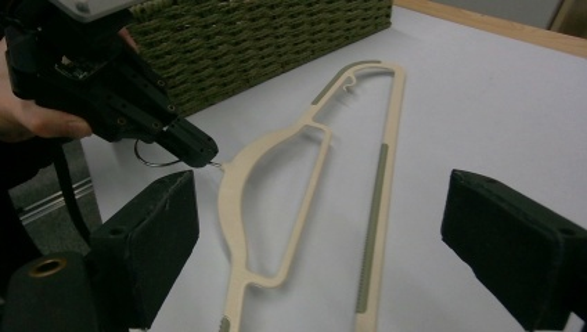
Input: Am I right that the point at [259, 264] is closer to the camera than the point at [140, 143], or not?
[1] No [2] Yes
Output: 2
Input: Please report the distance between the lens and the point at [83, 118].
[1] 20.3 cm [2] 32.6 cm
Output: 1
Input: Can you measure the point at [140, 143] to the point at [83, 118]?
[1] 38.7 cm [2] 12.0 cm [3] 21.6 cm [4] 69.5 cm
Output: 2
